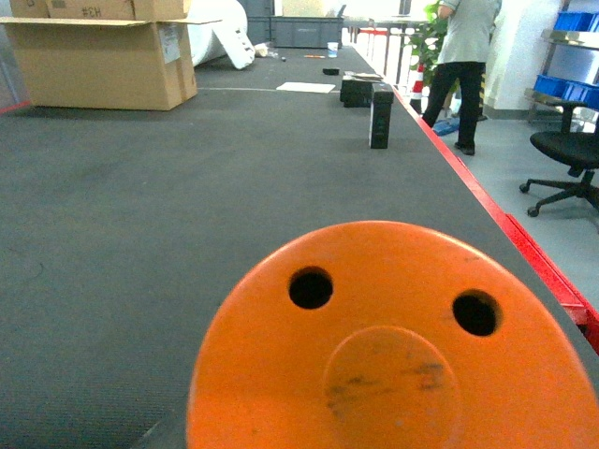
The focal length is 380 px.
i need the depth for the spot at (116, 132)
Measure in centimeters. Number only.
99.0

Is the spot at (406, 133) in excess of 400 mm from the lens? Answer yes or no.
yes

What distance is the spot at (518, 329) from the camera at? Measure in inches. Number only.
3.0

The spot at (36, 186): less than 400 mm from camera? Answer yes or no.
no

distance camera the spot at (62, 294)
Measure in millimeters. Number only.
443

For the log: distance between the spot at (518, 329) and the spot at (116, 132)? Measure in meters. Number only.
1.100

